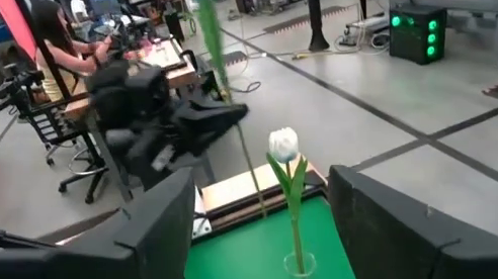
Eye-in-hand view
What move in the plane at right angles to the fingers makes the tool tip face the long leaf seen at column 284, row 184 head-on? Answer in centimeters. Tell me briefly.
8.0 cm to the right and 20.1 cm down.
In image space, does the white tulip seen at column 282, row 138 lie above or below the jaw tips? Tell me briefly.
The white tulip seen at column 282, row 138 appears above the jaw tips in the photo.
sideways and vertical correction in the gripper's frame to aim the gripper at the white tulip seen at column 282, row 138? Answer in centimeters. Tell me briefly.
Go 7.2 cm to the right and 12.7 cm down.
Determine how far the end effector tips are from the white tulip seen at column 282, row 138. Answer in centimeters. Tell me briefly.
My estimate: 37.1 cm.
